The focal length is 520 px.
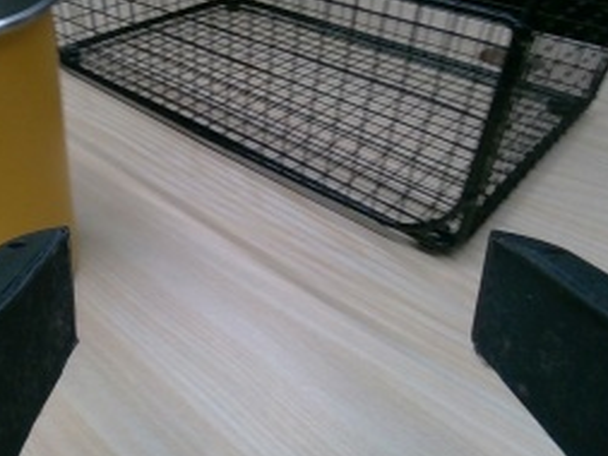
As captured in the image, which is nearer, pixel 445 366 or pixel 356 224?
pixel 445 366

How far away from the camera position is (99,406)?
167 millimetres

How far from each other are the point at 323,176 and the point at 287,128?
0.053m

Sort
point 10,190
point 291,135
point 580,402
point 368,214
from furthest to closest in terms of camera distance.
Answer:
point 291,135 > point 368,214 > point 10,190 > point 580,402

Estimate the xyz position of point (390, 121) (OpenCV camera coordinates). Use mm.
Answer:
(52, -66, 333)

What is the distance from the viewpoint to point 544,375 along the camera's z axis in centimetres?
8.5

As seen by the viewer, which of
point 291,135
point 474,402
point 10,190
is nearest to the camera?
point 10,190

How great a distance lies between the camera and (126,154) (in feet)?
0.926

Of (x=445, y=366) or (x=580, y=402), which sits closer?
(x=580, y=402)

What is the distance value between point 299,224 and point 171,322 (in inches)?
3.24

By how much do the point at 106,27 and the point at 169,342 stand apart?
1.146 feet

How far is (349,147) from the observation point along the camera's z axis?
1.007 feet

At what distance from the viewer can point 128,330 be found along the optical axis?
0.192m

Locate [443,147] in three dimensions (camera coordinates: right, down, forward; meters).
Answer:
(0.079, -0.047, 0.316)

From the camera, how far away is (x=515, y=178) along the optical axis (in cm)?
28.6

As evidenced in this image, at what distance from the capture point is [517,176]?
0.947 ft

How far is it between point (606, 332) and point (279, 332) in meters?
0.139

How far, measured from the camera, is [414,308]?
0.219 meters

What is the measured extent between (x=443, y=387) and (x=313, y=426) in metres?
0.049

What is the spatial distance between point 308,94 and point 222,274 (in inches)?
6.89

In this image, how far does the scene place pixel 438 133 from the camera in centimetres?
33.1

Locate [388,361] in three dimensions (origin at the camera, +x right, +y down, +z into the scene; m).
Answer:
(0.029, 0.048, 0.197)

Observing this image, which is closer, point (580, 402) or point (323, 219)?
point (580, 402)
